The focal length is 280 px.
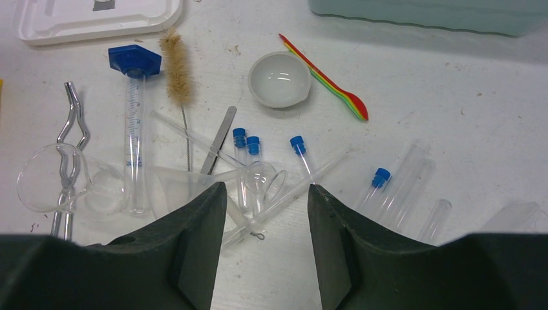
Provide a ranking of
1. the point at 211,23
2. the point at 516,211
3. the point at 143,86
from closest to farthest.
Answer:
the point at 516,211
the point at 143,86
the point at 211,23

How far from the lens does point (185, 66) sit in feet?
1.024

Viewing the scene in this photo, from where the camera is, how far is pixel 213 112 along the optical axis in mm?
307

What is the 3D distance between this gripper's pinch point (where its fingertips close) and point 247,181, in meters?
0.130

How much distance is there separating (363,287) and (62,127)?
1.211ft

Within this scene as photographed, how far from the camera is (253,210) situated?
268mm

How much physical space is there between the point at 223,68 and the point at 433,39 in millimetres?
241

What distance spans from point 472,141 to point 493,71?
0.088 meters

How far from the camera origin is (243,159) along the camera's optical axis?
0.933ft

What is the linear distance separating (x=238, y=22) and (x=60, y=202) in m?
0.282

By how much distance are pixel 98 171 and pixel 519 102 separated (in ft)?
1.456

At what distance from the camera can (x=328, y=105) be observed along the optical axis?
299 millimetres

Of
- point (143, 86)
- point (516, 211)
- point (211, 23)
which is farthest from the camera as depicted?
point (211, 23)

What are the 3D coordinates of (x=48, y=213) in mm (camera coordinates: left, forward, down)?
(231, 286, 61)

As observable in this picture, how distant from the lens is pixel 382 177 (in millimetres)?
262

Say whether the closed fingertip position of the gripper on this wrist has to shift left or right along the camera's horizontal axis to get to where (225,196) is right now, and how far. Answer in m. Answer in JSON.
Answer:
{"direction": "left", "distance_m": 0.021}

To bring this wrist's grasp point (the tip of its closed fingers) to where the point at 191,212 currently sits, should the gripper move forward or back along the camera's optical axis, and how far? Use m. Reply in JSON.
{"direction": "back", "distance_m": 0.050}

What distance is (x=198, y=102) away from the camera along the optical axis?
0.312m

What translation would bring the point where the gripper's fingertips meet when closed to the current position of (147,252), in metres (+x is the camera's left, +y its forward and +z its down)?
(0.022, -0.092, 0.002)

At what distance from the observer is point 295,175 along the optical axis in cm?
27.7

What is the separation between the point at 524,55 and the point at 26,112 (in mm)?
565

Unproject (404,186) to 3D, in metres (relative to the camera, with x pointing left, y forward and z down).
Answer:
(-0.126, 0.266, 0.031)

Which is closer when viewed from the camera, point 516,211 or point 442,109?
point 516,211

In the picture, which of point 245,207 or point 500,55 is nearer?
point 245,207

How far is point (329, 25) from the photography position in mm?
331

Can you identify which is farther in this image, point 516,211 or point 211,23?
point 211,23

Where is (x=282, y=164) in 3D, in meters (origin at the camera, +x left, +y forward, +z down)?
(-0.010, 0.282, 0.010)
